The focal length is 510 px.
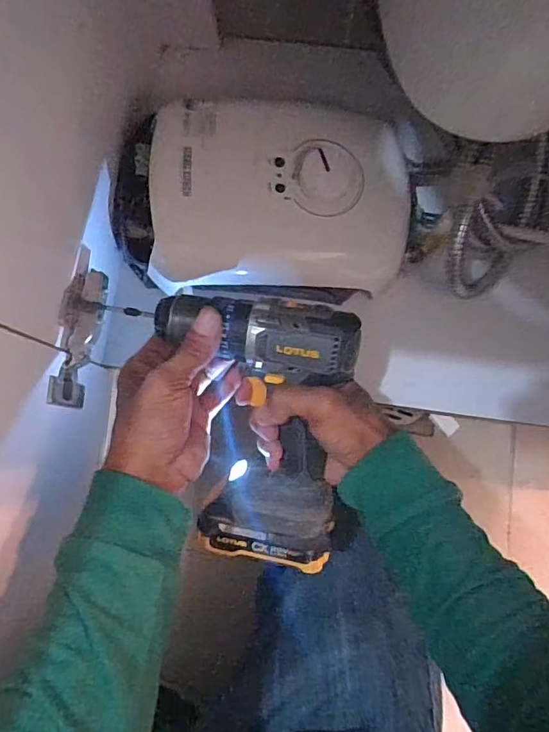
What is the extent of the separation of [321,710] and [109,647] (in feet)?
0.752

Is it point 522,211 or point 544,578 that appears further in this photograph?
point 544,578

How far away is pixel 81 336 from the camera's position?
0.440 metres

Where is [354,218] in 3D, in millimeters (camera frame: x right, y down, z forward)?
(70, -129, 445)

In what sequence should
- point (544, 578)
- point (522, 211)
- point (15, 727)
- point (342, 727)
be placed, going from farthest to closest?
point (544, 578) → point (522, 211) → point (342, 727) → point (15, 727)

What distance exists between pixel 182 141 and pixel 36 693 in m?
0.401

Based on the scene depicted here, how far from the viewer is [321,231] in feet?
1.465

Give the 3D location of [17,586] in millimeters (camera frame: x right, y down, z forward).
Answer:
(-189, 163, 376)

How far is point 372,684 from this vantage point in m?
0.428

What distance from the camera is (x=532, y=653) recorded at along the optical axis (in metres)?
0.337

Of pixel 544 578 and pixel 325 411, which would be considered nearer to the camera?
pixel 325 411

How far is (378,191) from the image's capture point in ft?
1.476

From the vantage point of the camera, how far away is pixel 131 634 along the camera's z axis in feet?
0.980

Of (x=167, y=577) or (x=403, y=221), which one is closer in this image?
(x=167, y=577)

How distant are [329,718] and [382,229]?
0.418 m

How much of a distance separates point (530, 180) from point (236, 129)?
0.267 meters

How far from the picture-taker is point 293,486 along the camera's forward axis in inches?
16.75

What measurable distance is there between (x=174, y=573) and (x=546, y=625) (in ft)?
0.822

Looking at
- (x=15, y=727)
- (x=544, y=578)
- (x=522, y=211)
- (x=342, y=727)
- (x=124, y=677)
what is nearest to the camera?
(x=15, y=727)

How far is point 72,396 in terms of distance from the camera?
442 mm

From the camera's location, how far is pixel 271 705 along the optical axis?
432 millimetres

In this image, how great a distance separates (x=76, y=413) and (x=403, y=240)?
0.332 metres

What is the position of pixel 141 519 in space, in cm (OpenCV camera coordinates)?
(-8.7, 10.0, 33.2)
